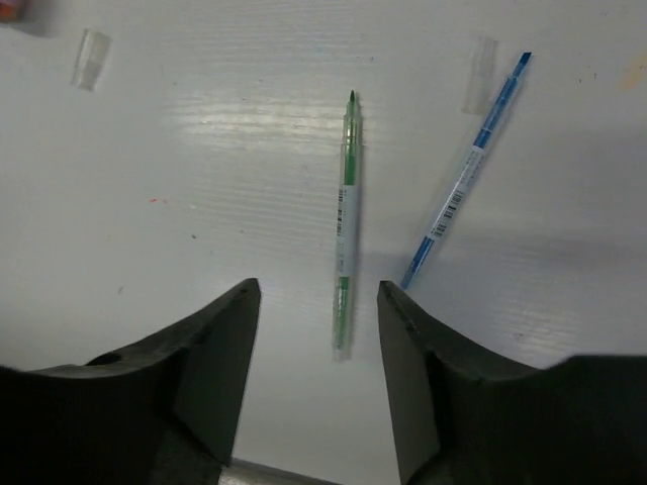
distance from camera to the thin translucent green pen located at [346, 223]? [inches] About 8.3 in.
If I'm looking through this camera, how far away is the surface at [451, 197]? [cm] Estimated at 19.4 cm.
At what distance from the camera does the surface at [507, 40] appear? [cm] Around 17.6 cm.
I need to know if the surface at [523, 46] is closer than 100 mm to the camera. no
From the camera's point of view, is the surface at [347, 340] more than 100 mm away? yes
